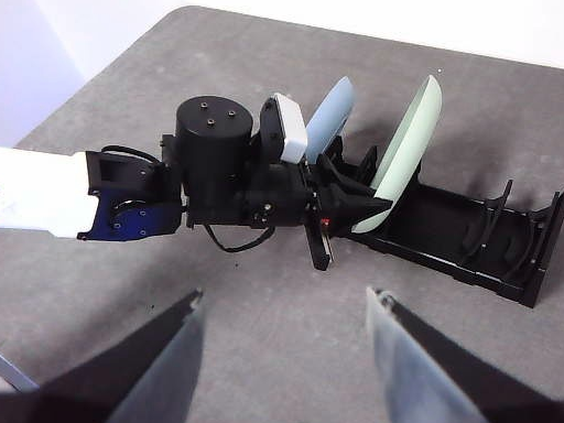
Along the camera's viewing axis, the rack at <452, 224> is 63.9 centimeters out.
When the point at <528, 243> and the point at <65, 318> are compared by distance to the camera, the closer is the point at <528, 243>.
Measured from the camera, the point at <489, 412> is 7.4 centimeters away.
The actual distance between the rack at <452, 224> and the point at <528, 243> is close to 9.3 centimeters.
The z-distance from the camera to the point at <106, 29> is 138.1 centimeters.
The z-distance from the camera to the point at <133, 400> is 8.2 centimeters.
